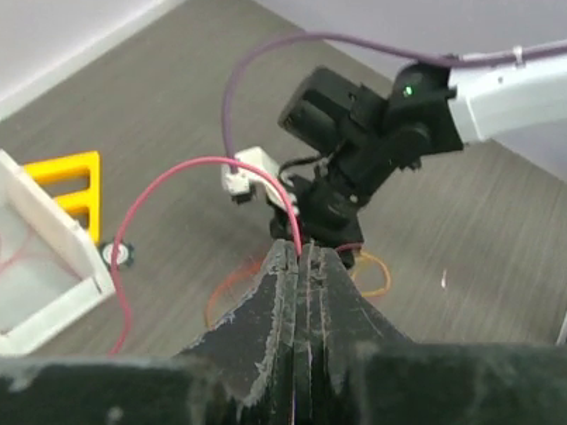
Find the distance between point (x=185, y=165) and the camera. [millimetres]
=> 711 millimetres or so.
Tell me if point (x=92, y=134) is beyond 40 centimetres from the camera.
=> yes
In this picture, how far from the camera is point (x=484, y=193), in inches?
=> I'd say 33.4 inches.
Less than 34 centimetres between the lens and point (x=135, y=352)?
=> no
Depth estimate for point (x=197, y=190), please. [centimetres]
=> Around 75.5 centimetres.
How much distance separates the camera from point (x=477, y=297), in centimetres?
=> Estimated at 74.2 centimetres.
